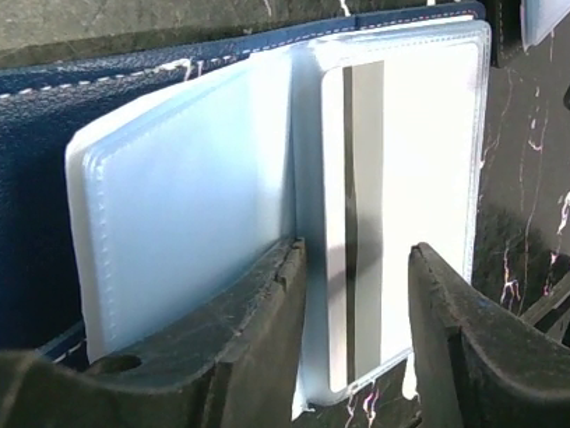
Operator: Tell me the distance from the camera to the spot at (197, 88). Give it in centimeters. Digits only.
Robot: 11.4
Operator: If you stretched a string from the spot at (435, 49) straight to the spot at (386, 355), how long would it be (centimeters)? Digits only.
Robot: 8.6
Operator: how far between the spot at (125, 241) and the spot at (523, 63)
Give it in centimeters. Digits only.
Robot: 17.5
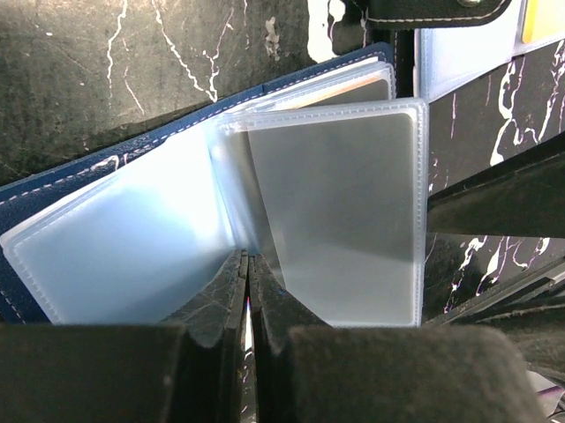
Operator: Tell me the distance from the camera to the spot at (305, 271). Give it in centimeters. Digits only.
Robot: 14.4
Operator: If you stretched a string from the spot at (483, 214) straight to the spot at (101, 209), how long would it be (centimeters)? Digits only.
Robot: 11.3
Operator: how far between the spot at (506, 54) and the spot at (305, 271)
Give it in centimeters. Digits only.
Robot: 14.5
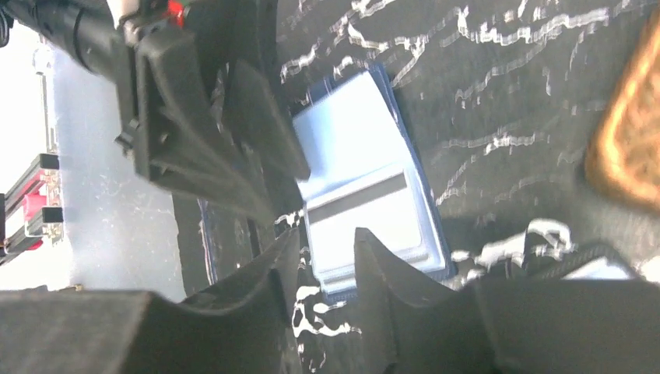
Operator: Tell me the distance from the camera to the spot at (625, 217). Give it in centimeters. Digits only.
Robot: 16.8
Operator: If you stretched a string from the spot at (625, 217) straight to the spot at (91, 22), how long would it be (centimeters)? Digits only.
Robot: 28.5
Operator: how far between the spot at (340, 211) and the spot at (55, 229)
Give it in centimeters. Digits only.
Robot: 66.5
